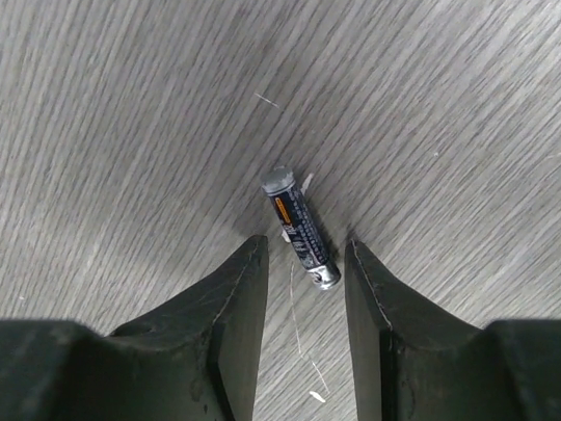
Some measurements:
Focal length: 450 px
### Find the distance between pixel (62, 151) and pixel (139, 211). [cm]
Somewhere around 3.0cm.

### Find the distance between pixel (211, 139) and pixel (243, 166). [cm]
Somewhere around 1.3cm.

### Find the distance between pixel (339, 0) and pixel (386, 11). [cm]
Somewhere around 1.3cm.

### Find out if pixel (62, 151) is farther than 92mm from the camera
Yes

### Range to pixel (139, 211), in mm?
I'd say 153mm.

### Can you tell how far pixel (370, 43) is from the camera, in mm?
Maybe 117mm.

